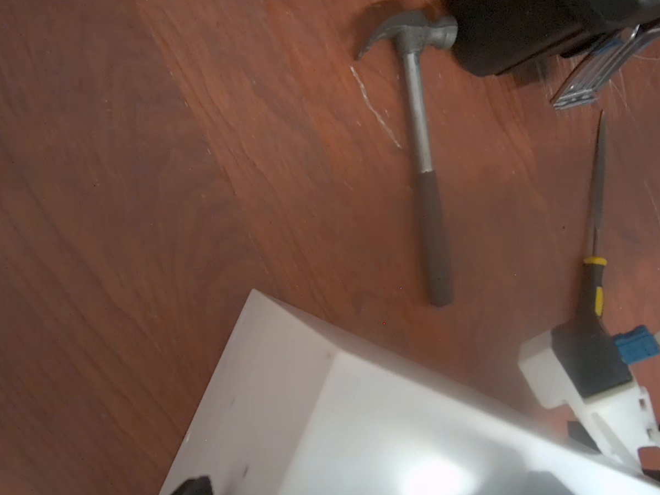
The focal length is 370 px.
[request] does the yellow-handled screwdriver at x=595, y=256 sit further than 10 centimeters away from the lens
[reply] Yes
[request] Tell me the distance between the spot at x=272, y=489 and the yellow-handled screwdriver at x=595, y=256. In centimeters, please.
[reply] 32.0 centimeters
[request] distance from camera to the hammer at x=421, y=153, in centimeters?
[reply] 23.4 centimeters
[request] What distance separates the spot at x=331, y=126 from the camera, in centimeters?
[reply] 22.6 centimeters
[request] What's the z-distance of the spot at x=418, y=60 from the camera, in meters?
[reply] 0.228 meters
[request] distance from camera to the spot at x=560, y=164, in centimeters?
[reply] 28.0 centimeters
